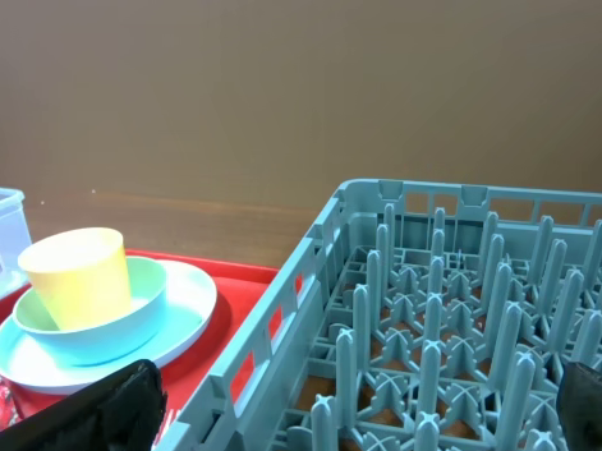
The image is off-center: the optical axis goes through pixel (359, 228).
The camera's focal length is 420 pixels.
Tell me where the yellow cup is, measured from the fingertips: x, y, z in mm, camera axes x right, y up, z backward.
[-226, 8, -232]

